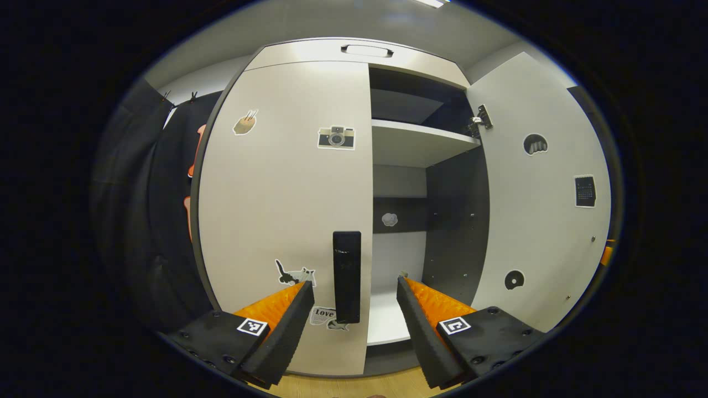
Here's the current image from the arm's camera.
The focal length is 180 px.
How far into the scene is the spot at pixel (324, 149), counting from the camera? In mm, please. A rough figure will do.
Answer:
213
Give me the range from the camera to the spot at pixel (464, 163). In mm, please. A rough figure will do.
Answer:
332
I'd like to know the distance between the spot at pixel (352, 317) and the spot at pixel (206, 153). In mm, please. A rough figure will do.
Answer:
328
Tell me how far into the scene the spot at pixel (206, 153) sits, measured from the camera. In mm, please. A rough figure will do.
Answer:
188
